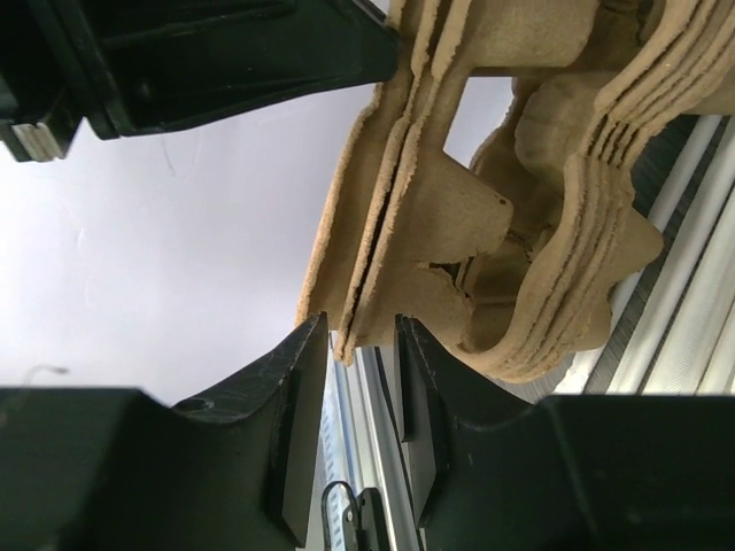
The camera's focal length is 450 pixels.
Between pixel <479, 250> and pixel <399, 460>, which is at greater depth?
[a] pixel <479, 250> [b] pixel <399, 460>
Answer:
b
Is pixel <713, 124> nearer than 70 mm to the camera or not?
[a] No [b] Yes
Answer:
a
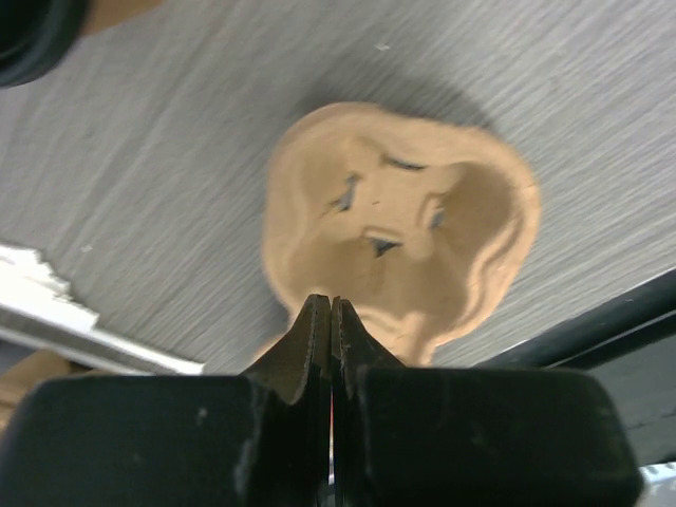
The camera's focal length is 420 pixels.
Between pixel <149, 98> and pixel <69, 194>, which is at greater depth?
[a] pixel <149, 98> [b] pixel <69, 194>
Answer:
b
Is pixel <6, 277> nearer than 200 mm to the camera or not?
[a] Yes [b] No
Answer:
b
